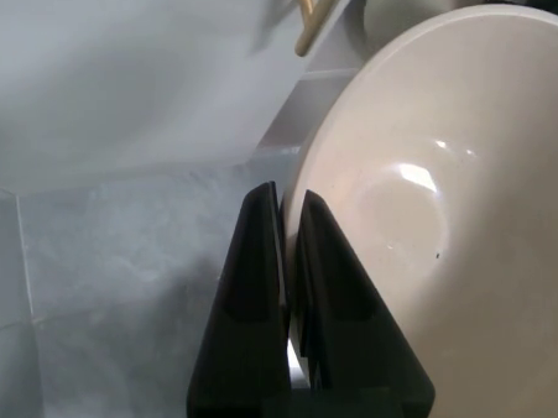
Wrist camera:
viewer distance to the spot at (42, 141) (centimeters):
45.2
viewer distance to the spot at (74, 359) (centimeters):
72.1
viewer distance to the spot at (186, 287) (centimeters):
78.5
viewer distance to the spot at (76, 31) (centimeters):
26.9
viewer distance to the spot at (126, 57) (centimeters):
31.5
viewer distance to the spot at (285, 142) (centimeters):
80.7
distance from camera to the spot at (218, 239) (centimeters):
80.9
